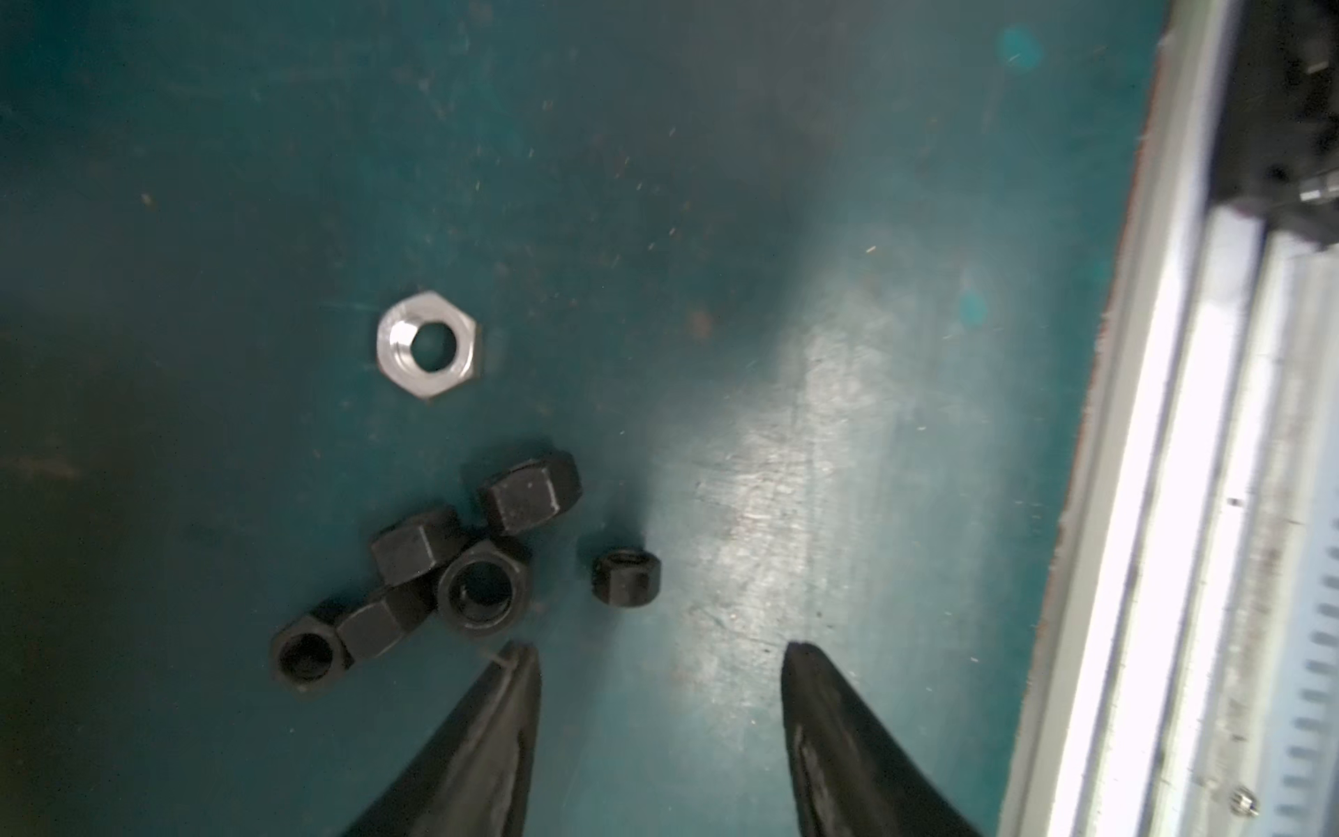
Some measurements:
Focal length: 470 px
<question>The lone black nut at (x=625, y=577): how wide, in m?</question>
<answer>0.020m</answer>
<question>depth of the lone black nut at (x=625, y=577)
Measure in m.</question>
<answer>0.127m</answer>
